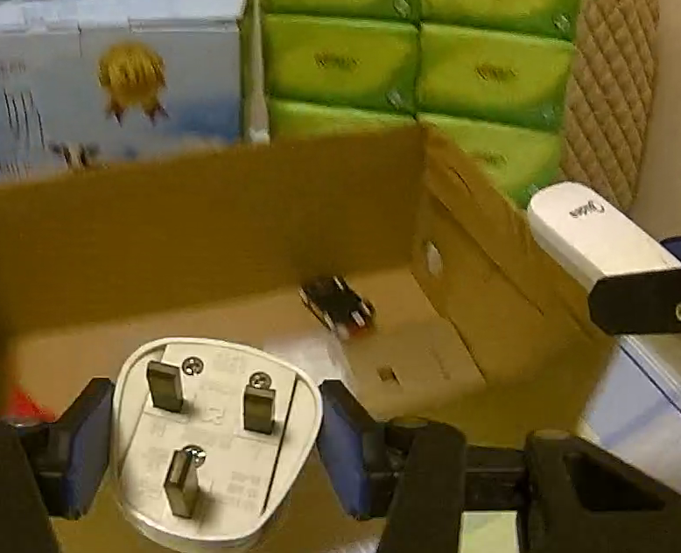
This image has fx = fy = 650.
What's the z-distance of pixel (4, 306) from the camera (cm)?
39.0 centimetres
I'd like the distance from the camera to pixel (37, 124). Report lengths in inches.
15.8 inches
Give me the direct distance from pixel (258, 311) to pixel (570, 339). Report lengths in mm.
224 millimetres
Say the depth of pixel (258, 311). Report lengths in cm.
46.1 centimetres
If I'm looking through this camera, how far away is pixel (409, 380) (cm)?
41.4 centimetres
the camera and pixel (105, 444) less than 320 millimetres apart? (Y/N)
Y
